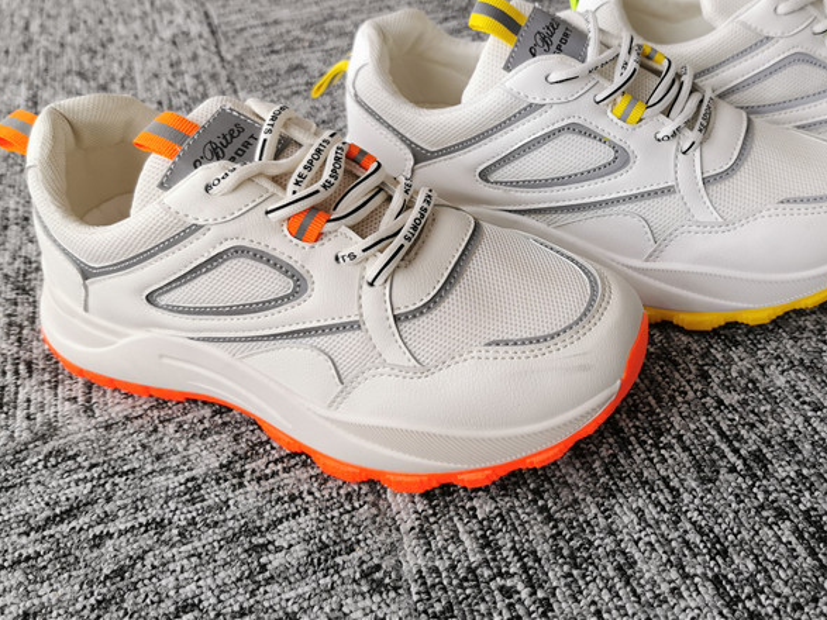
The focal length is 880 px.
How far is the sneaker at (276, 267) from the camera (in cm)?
34.4
